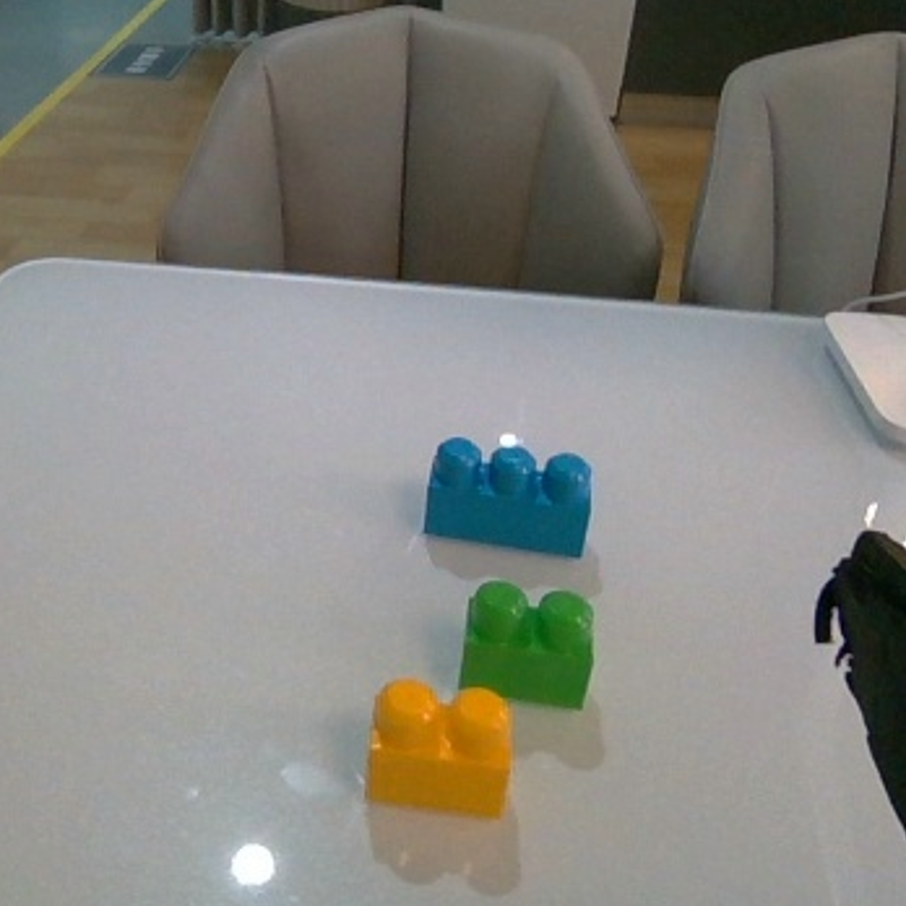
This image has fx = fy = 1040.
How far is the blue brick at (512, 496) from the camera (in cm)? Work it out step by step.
True span ~ 9.2 cm
Edges: (431, 484), (590, 508)
Span in the image = sqrt((590 - 431)**2 + (508 - 484)**2) = 161 px
Depth = focal length * true span / span in the image = 1040 * 9.2 / 161 = 59.4 cm
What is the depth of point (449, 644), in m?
0.562
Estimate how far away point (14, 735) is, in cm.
51.0
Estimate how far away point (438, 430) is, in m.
0.732
